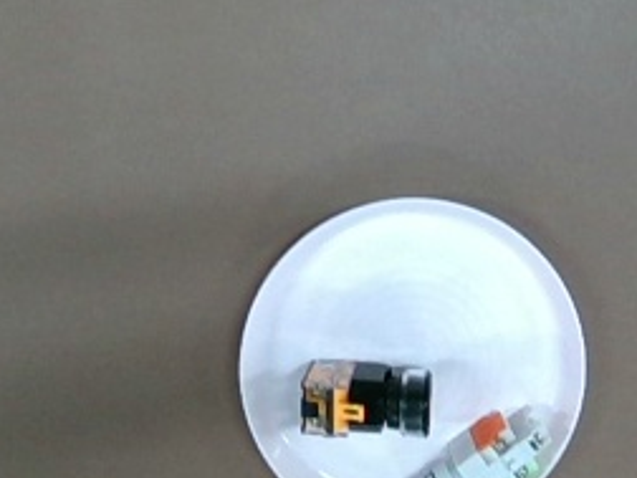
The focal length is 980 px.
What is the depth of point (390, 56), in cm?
52.8
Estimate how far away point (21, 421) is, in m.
0.536
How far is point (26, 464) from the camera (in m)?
0.537
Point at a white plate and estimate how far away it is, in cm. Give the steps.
Position in the image: (428, 284)
Edge pixels: (241, 367), (585, 367)
Size in pixels = 585 - 241 = 344 px
True size ≈ 18.6 cm
Depth = focal length × true size / size in pixels = 980 × 18.6 / 344 = 53.0 cm
